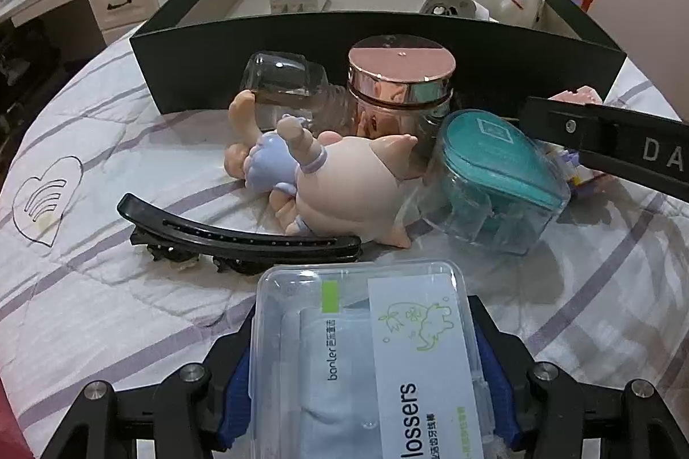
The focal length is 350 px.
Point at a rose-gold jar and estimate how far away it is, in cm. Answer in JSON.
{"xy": [400, 87], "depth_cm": 12.4}
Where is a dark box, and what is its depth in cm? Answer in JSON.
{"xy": [194, 50], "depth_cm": 15.0}
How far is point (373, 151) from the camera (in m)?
0.121
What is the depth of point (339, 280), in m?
0.096
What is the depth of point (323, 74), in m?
0.155
